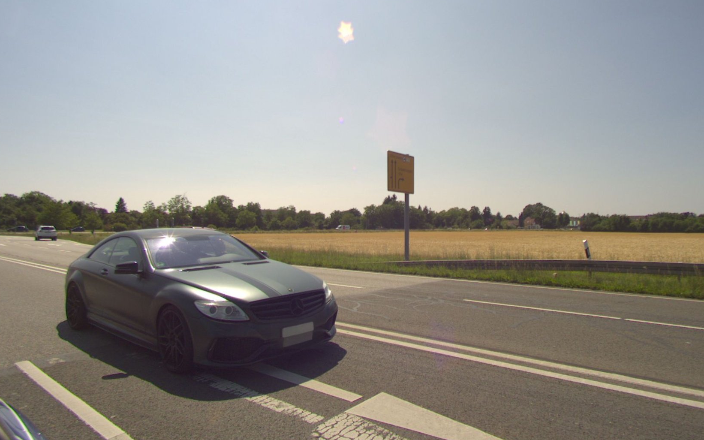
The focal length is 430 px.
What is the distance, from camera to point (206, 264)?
19.5 ft

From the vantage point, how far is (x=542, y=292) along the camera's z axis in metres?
10.3

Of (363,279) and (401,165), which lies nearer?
(363,279)

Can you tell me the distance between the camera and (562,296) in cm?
952

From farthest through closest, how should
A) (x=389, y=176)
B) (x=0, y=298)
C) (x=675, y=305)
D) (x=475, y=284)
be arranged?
(x=389, y=176), (x=475, y=284), (x=0, y=298), (x=675, y=305)

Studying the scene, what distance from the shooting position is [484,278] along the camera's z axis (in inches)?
503

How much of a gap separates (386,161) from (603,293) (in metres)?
10.7

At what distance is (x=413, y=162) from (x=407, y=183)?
3.43 feet

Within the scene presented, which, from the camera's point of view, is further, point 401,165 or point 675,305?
point 401,165

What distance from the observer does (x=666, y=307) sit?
26.3ft

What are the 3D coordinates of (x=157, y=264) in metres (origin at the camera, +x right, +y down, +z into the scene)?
(-3.20, 0.70, 7.15)

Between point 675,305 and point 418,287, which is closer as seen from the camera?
point 675,305

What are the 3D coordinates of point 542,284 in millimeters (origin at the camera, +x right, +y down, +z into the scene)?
(5244, 1713, 11612)

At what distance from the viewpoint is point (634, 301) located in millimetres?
8934

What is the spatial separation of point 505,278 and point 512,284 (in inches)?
18.4

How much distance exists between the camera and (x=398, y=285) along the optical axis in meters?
11.7

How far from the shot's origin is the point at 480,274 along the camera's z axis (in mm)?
13086

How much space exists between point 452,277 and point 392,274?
2345 millimetres

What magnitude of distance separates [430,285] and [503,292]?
2162mm

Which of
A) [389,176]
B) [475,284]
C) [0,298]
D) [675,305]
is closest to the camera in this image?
[675,305]

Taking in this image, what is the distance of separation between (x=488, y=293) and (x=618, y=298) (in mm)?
2752

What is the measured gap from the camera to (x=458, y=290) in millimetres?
10553

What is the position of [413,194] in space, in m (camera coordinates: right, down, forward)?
(3.00, -1.21, 20.77)
